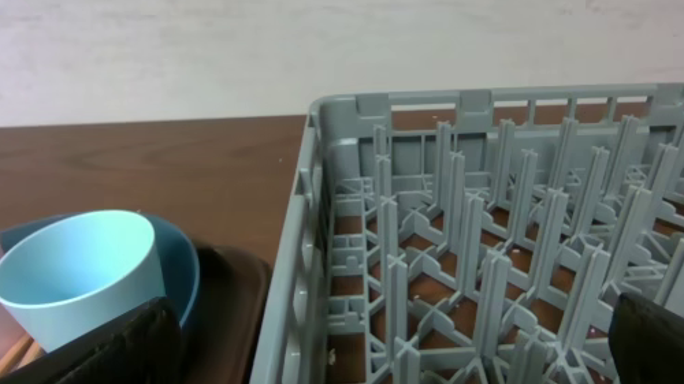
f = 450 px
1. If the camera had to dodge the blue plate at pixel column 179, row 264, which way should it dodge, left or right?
right
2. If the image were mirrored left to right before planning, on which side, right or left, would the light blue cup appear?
right
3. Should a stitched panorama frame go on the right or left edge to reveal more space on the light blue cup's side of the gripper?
left
